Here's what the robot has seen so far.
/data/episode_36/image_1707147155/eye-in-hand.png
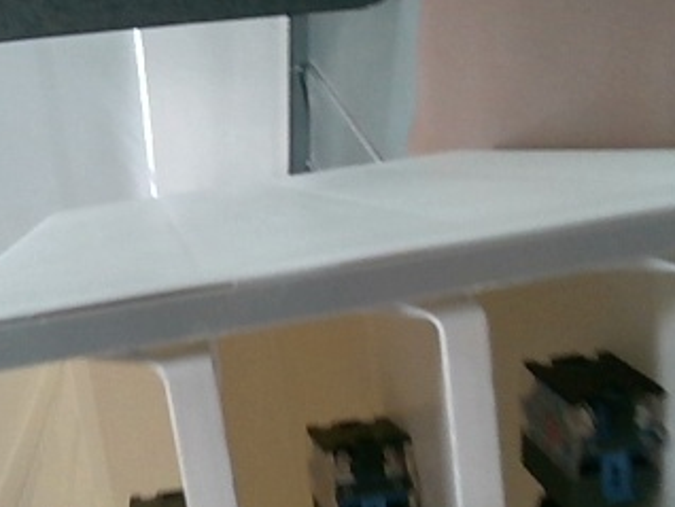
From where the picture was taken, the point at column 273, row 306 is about 18 centimeters away.
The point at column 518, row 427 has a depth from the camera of 28 centimeters.
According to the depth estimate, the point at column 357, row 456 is 27 centimeters from the camera.
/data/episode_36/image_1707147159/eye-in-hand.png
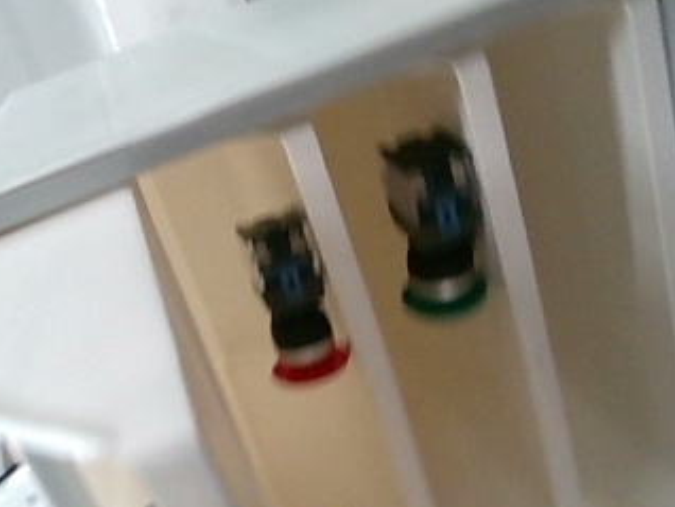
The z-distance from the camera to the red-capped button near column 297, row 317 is 38 centimeters.
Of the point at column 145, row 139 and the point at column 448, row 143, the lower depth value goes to the point at column 145, row 139.
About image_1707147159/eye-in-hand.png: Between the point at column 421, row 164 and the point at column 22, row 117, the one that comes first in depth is the point at column 421, row 164.
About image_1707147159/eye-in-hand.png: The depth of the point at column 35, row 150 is 31 centimeters.
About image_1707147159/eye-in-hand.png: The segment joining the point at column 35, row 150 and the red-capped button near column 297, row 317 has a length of 14 centimeters.
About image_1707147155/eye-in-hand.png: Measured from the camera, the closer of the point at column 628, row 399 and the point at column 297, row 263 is the point at column 297, row 263.
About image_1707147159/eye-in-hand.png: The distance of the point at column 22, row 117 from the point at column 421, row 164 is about 22 centimeters.
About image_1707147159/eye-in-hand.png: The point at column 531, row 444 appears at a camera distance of 42 centimeters.
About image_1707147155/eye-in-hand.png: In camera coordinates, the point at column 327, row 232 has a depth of 23 centimeters.
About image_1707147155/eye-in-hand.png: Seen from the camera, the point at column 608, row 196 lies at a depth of 23 centimeters.
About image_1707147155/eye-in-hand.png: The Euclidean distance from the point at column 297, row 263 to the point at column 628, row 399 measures 12 centimeters.
